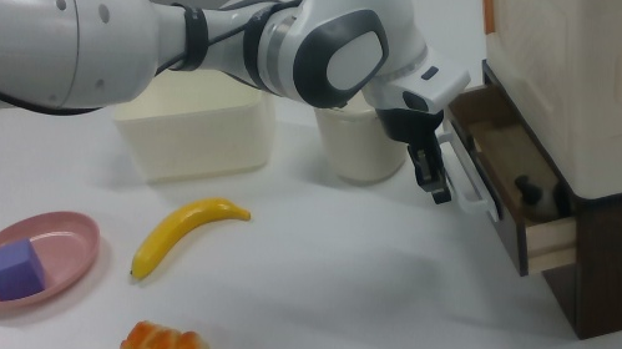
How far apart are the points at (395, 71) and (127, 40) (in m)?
0.31
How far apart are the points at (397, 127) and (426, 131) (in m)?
0.04
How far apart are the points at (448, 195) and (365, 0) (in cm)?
31.2
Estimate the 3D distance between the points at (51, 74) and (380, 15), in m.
0.33
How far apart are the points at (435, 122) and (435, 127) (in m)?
0.006
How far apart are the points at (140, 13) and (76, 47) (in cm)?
6.0
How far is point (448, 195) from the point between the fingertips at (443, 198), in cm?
1.5
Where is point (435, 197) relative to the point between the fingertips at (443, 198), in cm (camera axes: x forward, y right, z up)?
-2.1, -1.1, 0.3
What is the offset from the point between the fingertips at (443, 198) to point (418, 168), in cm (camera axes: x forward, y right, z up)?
-5.3, -3.5, 4.1
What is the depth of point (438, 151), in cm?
90.1
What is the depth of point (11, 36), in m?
0.53
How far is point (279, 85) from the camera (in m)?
0.75
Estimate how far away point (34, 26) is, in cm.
53.7
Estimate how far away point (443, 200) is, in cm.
95.4
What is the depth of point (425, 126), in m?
0.86
